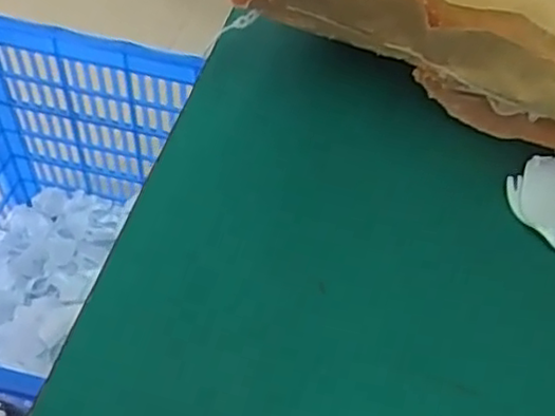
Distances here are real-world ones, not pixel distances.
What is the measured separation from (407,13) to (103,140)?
759mm

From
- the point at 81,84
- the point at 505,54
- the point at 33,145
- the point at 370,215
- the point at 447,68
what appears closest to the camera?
the point at 505,54

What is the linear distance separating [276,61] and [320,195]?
8.4 centimetres

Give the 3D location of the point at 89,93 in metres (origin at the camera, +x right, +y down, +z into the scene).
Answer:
(-0.256, -0.156, 0.968)

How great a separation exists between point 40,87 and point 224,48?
63.9 centimetres

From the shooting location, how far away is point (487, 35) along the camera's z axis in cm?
33.2

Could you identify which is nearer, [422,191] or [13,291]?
[422,191]

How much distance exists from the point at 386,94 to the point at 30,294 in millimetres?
768

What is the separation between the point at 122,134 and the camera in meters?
1.03

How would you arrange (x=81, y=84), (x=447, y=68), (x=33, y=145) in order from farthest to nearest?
(x=33, y=145), (x=81, y=84), (x=447, y=68)

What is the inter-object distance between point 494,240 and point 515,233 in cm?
1.3

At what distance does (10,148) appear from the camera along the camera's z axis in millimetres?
1088

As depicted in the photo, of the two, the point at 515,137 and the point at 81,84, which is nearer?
the point at 515,137

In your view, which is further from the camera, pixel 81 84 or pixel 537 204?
pixel 81 84

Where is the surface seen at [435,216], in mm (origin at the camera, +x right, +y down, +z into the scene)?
(90, 5, 402)

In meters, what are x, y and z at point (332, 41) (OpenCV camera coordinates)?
(0.033, -0.099, 0.419)

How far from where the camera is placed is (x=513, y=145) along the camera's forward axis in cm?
39.2

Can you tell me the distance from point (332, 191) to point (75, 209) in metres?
0.80

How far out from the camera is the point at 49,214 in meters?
1.13

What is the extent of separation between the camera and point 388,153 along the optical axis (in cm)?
40.5

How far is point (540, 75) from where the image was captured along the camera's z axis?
1.075ft

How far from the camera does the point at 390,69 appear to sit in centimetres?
41.1

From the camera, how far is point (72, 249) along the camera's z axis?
107.7cm
